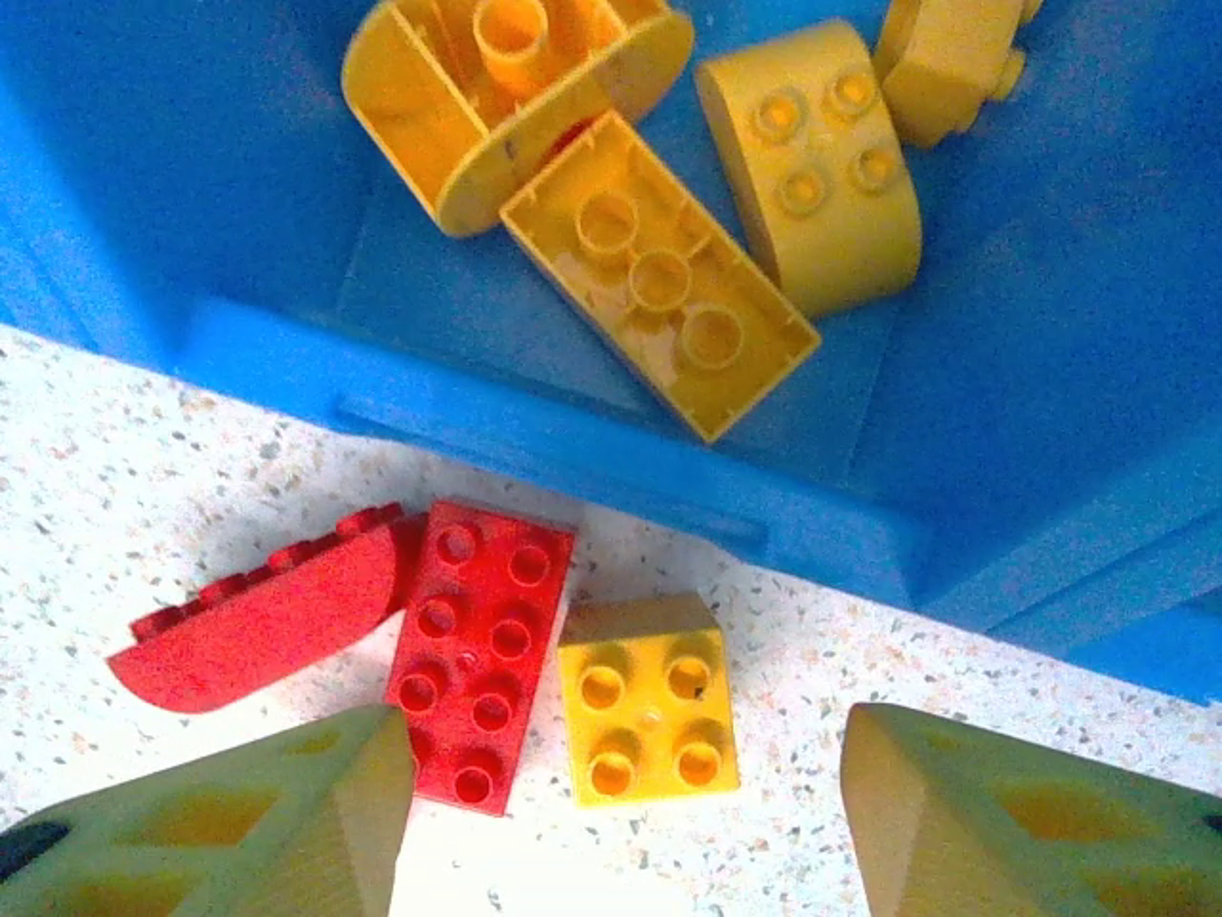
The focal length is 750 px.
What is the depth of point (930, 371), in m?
0.145
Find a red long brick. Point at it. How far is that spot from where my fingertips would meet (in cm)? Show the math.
Where the fingertips would meet: pixel (624, 743), depth ≈ 9.3 cm
Red long brick: pixel (478, 650), depth ≈ 15.9 cm
Forward = object depth − fingertip depth = 15.9 − 9.3 = 6.6 cm
Right of the fingertips ≈ -3.0 cm
Down from the fingertips ≈ 0.5 cm
Total distance = √(forward² + right² + down²) = √(6.6² + (-3.0)² + 0.5²) = 7.3 cm
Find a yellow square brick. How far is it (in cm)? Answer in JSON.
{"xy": [646, 698], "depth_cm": 14.0}
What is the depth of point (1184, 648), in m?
0.121
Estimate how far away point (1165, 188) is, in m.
0.089
